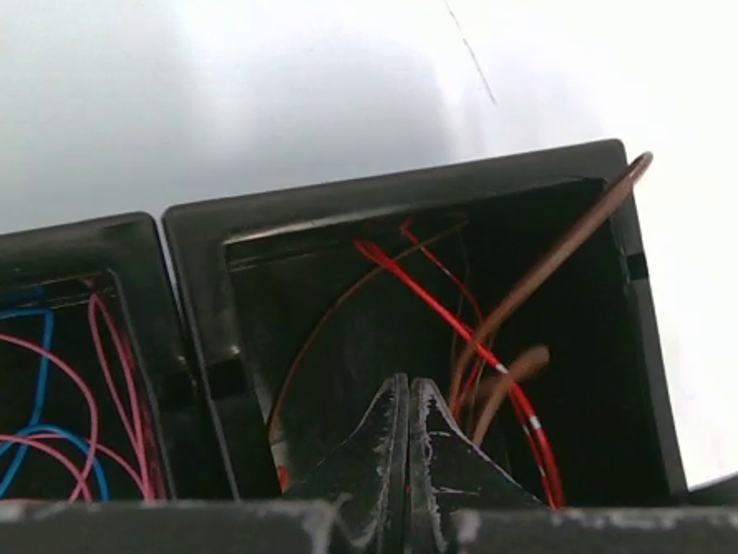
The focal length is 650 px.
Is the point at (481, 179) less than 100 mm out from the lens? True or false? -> false
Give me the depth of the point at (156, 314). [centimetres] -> roughly 12.5 cm
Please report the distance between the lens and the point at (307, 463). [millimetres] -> roughly 209 mm
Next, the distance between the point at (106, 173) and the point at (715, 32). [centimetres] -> roughly 28.0 cm
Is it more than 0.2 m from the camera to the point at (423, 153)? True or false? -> true
